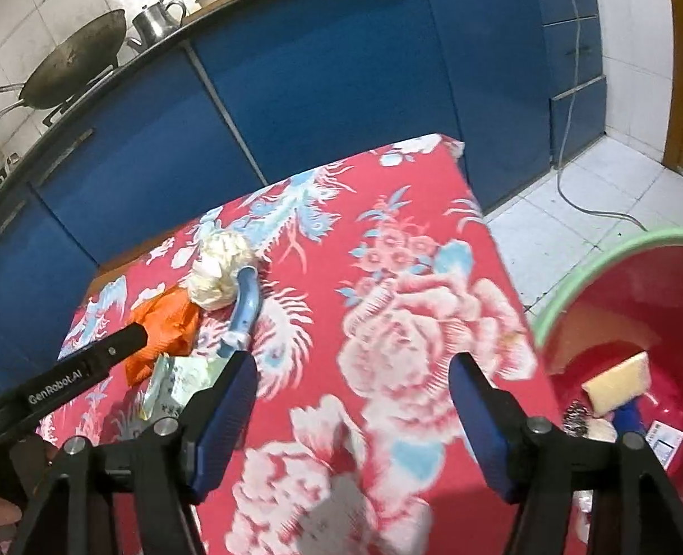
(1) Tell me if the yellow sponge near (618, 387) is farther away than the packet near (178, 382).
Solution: Yes
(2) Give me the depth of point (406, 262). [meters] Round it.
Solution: Approximately 0.24 meters.
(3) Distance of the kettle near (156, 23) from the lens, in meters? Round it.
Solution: Close to 0.62 meters.
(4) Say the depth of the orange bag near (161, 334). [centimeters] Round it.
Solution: Maybe 25 centimeters.
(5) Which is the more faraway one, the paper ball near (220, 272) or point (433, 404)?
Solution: I'd go with the paper ball near (220, 272).
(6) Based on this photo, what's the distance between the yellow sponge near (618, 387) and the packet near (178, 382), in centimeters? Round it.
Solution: Straight line: 45 centimeters.
